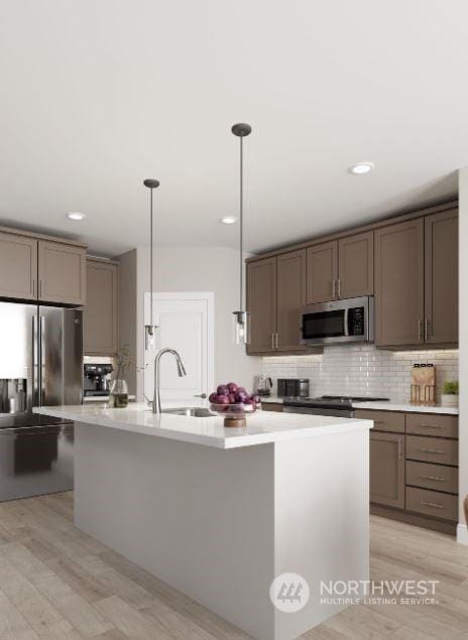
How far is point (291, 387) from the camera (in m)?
5.477
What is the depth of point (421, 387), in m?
4.297
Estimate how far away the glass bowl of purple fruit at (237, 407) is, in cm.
232.8
